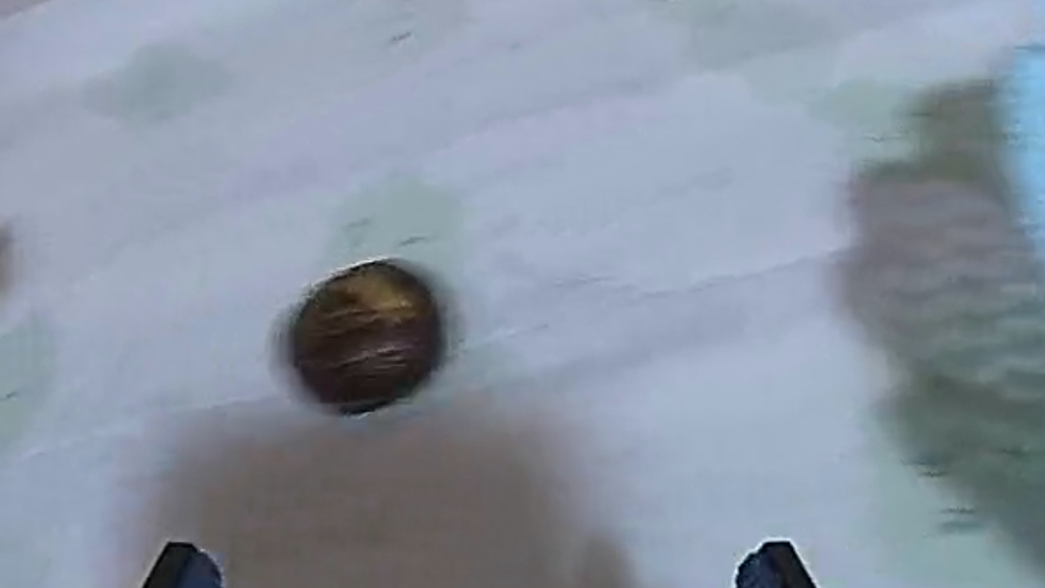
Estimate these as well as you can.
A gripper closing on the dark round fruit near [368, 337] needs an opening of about 4 cm.
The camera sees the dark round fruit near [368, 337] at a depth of 24 cm.
